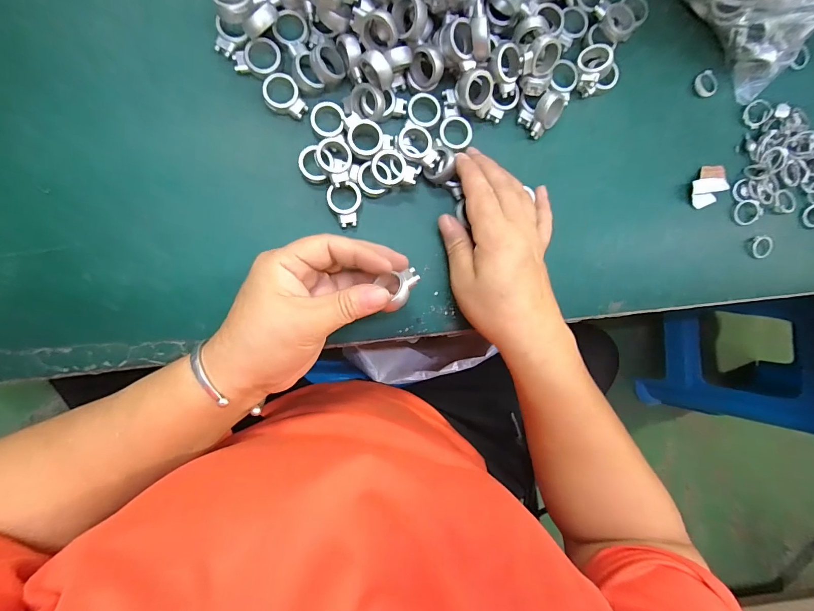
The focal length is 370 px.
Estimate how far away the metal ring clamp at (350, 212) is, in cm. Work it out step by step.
Opposite edges: (344, 181), (344, 228)
True size: about 3.6 cm
Size in pixels = 228 - 181 = 47 px
Distance = focal length * true size / size in pixels = 370 * 3.6 / 47 = 28.3 cm
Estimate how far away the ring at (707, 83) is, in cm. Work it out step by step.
Opposite edges: (705, 69), (705, 98)
True size: about 2.4 cm
Size in pixels = 98 - 69 = 29 px
Distance = focal length * true size / size in pixels = 370 * 2.4 / 29 = 30.6 cm
